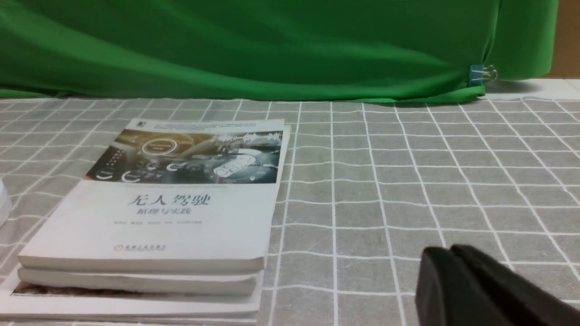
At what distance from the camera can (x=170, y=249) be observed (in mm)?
325

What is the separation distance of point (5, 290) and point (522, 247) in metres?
0.44

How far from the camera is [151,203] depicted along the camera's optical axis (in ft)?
1.24

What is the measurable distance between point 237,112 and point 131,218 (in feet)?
1.01

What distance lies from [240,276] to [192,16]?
1.522ft

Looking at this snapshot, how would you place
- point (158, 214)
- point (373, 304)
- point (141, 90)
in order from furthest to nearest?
point (141, 90)
point (158, 214)
point (373, 304)

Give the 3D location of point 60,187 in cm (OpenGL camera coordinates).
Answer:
(-26.8, -1.9, -46.6)

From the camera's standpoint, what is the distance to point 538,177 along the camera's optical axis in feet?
1.52

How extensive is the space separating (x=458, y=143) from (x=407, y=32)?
20.2 centimetres

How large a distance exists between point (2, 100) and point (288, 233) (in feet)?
2.02

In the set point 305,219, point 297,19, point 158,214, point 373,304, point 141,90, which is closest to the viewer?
point 373,304

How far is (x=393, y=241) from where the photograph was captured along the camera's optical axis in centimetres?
37.9

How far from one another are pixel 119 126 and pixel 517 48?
0.61 metres

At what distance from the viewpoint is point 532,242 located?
374mm

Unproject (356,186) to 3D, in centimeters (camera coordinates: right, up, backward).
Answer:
(6.4, -1.8, -45.7)

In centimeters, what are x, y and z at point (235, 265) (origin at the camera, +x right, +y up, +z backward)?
(-4.8, -7.3, -31.4)

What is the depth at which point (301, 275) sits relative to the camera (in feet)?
1.13

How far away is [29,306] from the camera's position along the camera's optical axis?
319 mm

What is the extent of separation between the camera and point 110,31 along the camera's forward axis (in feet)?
2.15

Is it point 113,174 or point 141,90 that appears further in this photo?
point 141,90

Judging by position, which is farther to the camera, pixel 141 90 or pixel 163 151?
pixel 141 90

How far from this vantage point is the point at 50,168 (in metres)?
0.51

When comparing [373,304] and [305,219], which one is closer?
[373,304]
